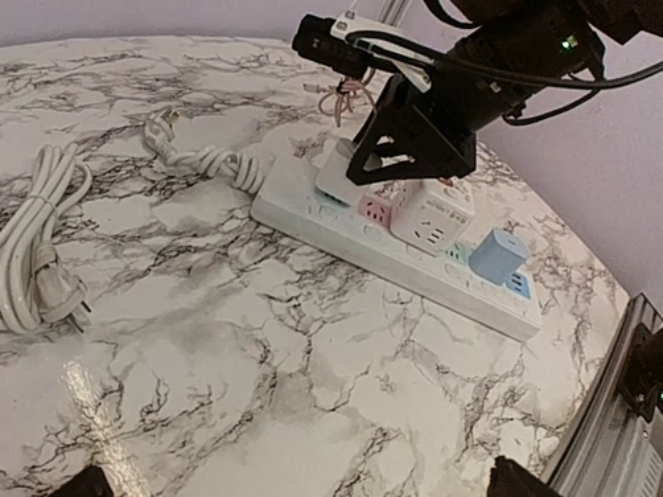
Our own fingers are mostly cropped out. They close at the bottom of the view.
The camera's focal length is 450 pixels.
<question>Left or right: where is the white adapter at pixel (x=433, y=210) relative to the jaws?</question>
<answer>For the white adapter at pixel (x=433, y=210), it's right.</answer>
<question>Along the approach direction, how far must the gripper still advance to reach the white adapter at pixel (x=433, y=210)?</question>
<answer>The white adapter at pixel (x=433, y=210): 28.4 cm.</answer>
